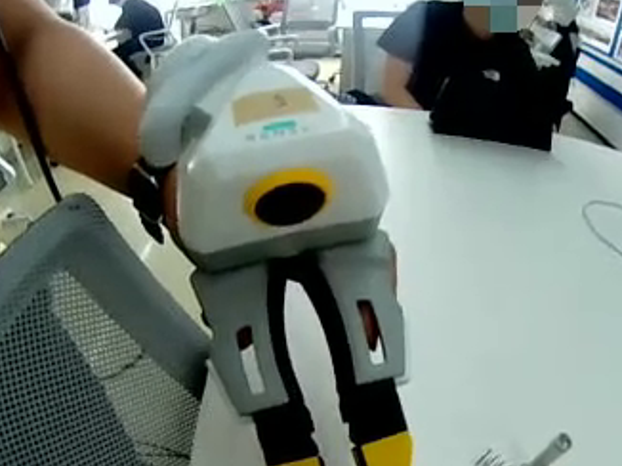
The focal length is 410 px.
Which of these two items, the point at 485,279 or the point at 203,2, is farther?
the point at 203,2

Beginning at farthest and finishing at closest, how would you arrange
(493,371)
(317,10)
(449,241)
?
(317,10), (449,241), (493,371)

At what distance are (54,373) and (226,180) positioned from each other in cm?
18.8

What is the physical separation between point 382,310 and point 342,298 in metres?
0.017

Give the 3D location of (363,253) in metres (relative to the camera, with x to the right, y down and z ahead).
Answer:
(0.022, 0.008, 0.168)

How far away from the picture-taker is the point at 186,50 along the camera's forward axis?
127mm

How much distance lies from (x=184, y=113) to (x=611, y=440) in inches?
13.81

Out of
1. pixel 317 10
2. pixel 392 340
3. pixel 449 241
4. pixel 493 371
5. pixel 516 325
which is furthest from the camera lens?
pixel 317 10

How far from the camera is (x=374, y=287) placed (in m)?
0.162

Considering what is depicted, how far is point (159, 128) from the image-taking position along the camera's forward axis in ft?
0.414

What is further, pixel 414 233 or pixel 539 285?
pixel 414 233

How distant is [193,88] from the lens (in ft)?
0.410

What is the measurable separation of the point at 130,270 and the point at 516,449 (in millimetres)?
301

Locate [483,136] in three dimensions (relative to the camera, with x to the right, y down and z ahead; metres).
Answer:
(0.296, -0.185, 0.659)

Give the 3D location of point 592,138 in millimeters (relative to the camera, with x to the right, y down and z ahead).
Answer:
(2530, -1049, 3034)

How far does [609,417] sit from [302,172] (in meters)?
0.313

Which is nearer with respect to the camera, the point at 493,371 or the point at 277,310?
the point at 277,310

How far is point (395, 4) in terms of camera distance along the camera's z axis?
379.2cm

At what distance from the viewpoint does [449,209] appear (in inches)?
18.52

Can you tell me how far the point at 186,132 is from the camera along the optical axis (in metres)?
0.131

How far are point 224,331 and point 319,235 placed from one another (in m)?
0.053

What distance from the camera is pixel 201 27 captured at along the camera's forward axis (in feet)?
13.272

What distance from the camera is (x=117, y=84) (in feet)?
0.715
